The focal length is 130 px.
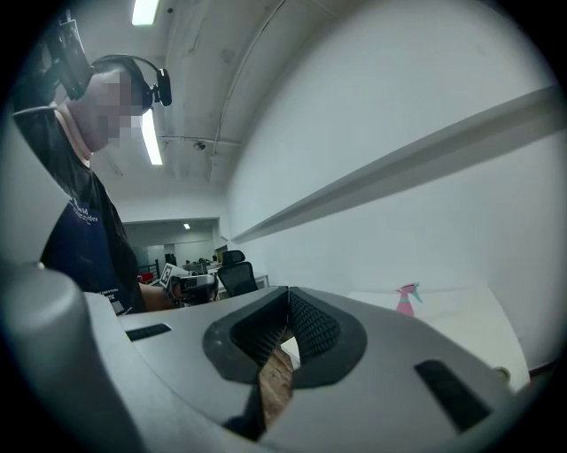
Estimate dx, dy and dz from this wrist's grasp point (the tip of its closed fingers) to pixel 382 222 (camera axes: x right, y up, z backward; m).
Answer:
(0.592, 0.065, -0.617)

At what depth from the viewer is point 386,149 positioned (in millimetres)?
516

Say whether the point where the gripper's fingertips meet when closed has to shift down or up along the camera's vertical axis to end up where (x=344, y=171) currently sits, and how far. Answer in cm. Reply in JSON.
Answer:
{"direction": "up", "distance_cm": 36.8}

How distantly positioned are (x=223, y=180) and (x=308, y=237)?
335.9 centimetres

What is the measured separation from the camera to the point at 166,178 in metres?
2.746

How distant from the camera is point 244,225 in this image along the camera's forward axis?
7.206 ft

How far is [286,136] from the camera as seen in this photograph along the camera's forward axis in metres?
1.157

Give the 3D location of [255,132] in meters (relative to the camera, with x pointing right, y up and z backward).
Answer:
(-0.473, 1.383, -1.745)

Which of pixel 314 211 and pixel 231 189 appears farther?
pixel 231 189

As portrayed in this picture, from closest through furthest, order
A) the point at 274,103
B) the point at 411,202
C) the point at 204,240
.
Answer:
the point at 411,202 < the point at 274,103 < the point at 204,240

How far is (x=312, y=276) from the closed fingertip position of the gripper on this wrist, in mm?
1232

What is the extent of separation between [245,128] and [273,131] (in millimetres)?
1139

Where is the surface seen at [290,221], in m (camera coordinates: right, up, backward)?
(0.033, 0.031, -1.483)

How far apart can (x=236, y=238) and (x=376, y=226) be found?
2.770 meters

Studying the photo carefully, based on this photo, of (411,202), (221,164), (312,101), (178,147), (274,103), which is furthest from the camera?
(221,164)

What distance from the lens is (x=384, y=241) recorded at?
2.329 feet

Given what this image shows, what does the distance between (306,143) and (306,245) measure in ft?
2.979

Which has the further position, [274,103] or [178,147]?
[178,147]

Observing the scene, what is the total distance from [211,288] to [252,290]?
155.7cm

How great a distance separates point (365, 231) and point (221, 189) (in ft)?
12.625

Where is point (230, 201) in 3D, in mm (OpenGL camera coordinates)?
(-1326, 546, -2985)

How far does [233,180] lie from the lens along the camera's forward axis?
9.043 ft

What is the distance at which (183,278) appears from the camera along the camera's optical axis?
29.8 centimetres

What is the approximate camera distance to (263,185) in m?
1.563

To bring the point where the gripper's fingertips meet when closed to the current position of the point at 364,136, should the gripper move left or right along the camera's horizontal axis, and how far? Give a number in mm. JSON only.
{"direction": "right", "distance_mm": 430}

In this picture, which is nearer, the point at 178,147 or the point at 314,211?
the point at 314,211

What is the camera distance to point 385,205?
0.701 metres
